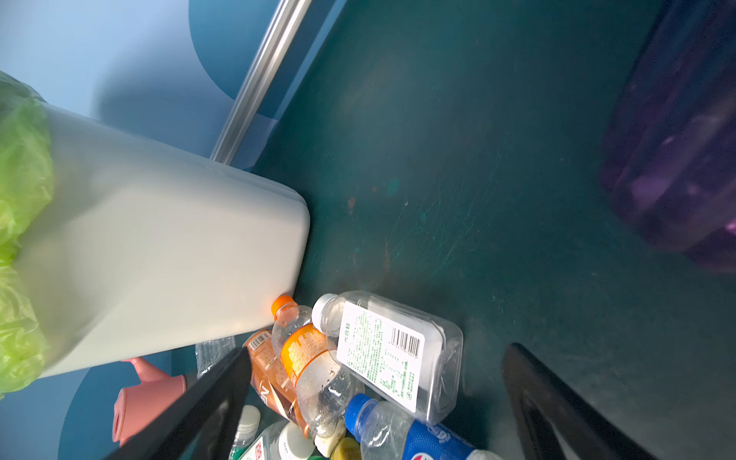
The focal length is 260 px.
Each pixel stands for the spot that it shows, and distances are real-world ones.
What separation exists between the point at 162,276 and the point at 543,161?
348 millimetres

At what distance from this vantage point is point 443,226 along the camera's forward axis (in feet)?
0.79

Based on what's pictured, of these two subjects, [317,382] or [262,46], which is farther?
[262,46]

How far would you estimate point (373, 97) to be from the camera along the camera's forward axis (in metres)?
0.34

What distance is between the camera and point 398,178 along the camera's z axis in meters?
0.29

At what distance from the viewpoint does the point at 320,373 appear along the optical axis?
9.84 inches

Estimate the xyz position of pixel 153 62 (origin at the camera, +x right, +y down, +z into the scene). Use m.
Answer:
(-0.323, -0.209, 0.386)

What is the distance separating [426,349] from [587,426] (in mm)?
141

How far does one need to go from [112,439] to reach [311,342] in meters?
0.65

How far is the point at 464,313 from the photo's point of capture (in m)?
0.22

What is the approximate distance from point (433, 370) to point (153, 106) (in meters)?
0.54

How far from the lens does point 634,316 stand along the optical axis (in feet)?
0.49

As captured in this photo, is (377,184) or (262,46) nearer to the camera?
(377,184)

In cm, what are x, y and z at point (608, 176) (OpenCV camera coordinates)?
(15.6, -2.1, 16.8)

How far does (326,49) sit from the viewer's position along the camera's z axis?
447 mm

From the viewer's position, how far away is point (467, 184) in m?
0.23

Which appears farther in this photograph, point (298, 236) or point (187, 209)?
point (298, 236)
